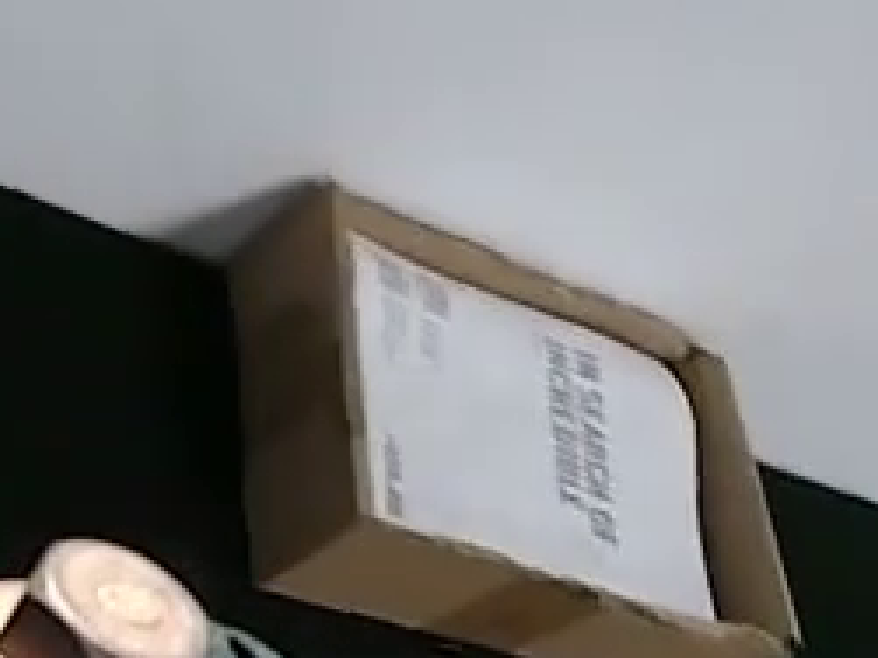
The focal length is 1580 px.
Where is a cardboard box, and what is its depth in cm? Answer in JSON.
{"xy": [327, 547], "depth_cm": 42.6}
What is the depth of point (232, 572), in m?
0.437
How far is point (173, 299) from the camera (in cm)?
46.4
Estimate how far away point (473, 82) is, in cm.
41.1
